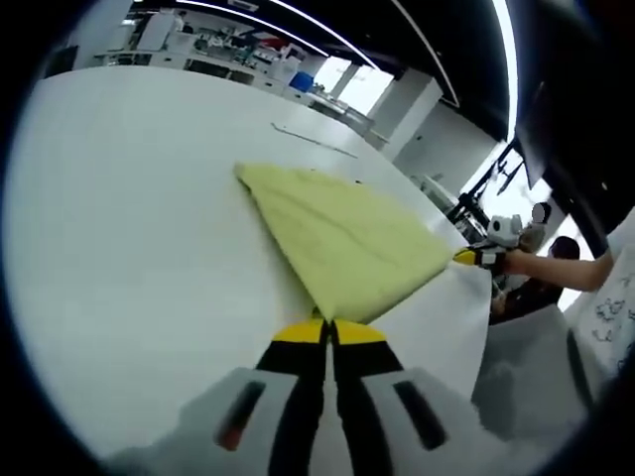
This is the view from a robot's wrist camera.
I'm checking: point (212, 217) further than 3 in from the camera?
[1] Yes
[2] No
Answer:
1
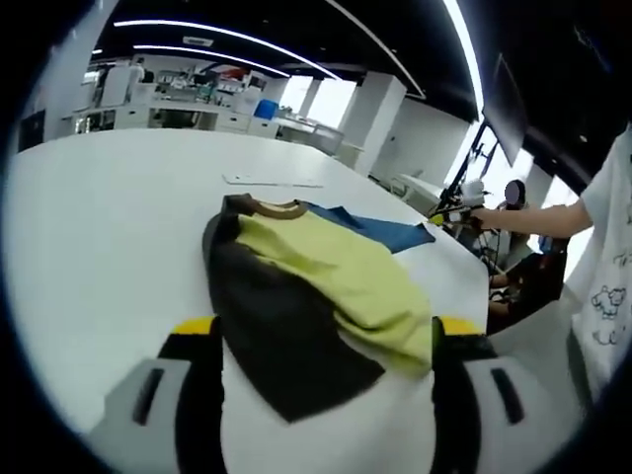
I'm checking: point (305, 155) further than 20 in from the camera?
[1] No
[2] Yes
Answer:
2
